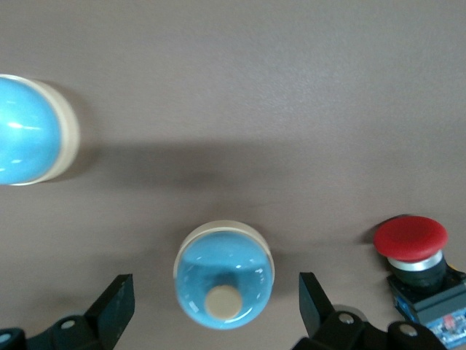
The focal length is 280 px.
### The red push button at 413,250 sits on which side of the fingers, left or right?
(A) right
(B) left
(A)

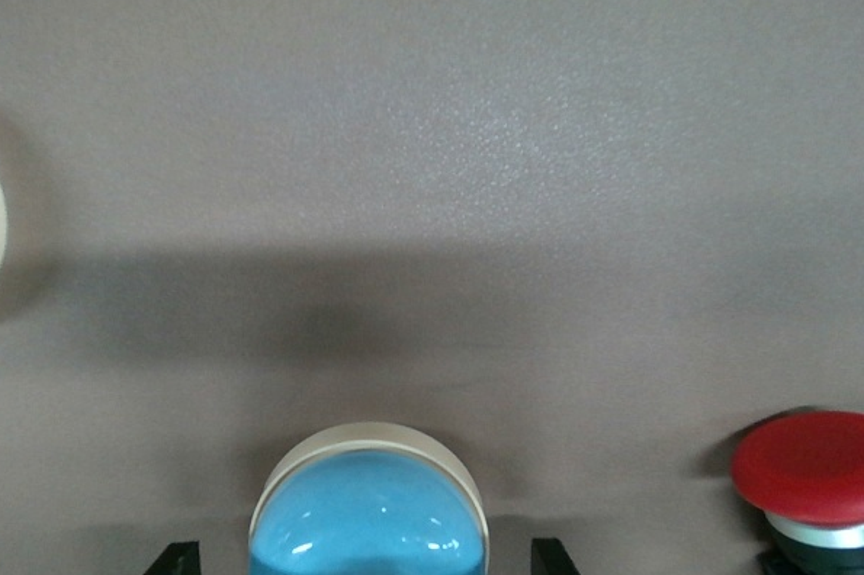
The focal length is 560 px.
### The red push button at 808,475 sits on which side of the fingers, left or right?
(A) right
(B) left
(A)

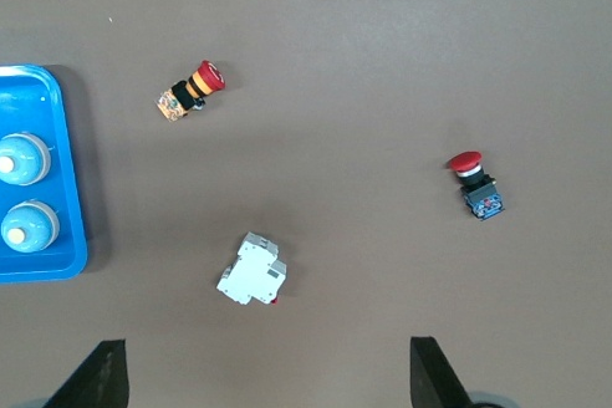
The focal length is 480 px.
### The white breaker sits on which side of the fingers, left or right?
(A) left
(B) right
(A)

